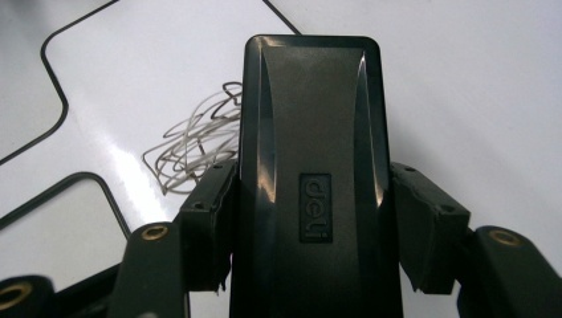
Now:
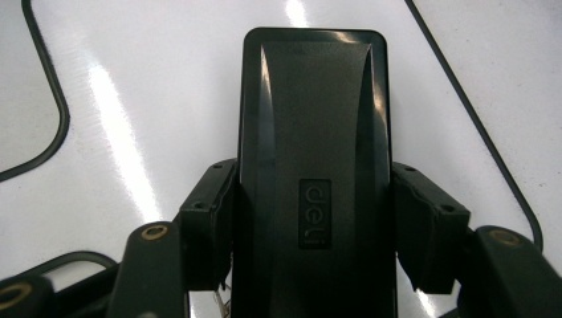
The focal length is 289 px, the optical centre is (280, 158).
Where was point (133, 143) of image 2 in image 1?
[104, 111]
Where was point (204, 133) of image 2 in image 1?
[145, 96]
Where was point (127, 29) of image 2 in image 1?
[98, 54]
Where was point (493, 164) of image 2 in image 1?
hidden
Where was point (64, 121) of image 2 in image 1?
[65, 109]
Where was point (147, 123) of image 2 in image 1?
[112, 99]
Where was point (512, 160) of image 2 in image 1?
hidden
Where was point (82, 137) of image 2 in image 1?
[76, 114]
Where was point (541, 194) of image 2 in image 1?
hidden
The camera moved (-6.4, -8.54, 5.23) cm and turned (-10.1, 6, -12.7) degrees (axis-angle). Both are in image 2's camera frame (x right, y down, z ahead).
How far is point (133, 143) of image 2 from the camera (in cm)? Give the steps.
Match in image 1: (104, 111)
Lens distortion: small
Without the rotation = (104, 111) rotated by (10.1, -6, 12.7) degrees = (70, 4)
Disparity in y = 4 − 143 = -139 px
Pixels from centre = 4 − 158 = -154 px
Depth = (focal length × move down − pixels from centre × move ahead) / disparity = (289 × (-8.54) − (-154) × 5.23) / (-139) = (-2468.06 − (-805.42)) / (-139) = -1662.64 / (-139) = 12.0 cm
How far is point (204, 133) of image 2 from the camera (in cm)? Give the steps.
Match in image 1: (145, 96)
Lens distortion: small
Without the rotation = (145, 96) rotated by (10.1, -6, 12.7) degrees = (121, -1)
Disparity in y = -1 − 133 = -134 px
Pixels from centre = -1 − 158 = -159 px
Depth = (focal length × move down − pixels from centre × move ahead) / disparity = (289 × (-8.54) − (-159) × 5.23) / (-134) = (-2468.06 − (-831.57)) / (-134) = -1636.49 / (-134) = 12.2 cm
